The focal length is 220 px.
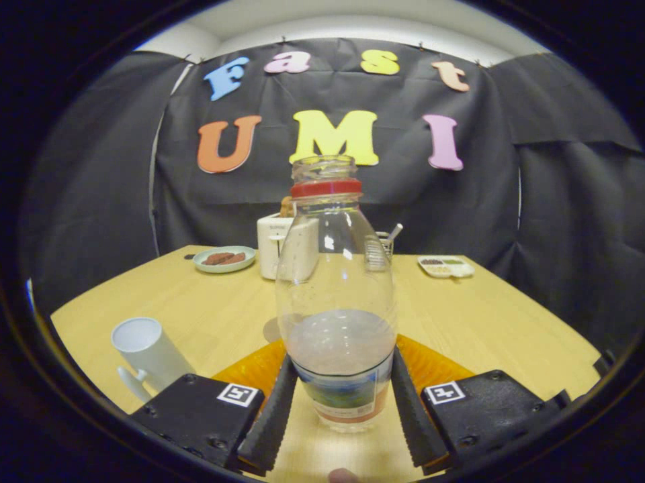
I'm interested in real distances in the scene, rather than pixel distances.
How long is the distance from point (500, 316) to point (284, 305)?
14.58 inches

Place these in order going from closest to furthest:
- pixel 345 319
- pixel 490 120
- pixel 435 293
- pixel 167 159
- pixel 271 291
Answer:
pixel 345 319 < pixel 435 293 < pixel 271 291 < pixel 490 120 < pixel 167 159

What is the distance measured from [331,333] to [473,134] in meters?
1.002

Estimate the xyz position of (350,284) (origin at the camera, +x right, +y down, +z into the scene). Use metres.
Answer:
(0.011, 0.020, 0.089)

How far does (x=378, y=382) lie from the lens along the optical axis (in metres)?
0.093

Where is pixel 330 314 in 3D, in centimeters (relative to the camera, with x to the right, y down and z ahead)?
(0.3, 3.5, 8.8)

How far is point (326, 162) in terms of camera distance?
0.299ft

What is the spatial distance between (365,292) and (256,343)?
0.809 feet

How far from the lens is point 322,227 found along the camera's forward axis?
9.1 centimetres

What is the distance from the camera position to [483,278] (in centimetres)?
39.9

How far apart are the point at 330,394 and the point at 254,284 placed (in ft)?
1.238

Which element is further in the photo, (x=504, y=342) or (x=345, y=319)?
(x=504, y=342)

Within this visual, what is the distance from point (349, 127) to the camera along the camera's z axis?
723 millimetres

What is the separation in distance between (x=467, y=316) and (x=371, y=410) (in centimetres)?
27.4

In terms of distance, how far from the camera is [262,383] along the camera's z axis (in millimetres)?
81

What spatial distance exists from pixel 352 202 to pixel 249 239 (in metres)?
0.787

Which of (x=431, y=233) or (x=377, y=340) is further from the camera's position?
(x=431, y=233)

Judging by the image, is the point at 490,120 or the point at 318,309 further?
the point at 490,120

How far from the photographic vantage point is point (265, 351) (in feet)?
0.369

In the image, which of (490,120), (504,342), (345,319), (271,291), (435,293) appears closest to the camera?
(345,319)

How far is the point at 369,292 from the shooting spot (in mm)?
90

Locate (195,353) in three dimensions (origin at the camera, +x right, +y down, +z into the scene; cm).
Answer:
(-18.2, 17.3, 23.0)

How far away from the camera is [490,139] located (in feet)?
2.087
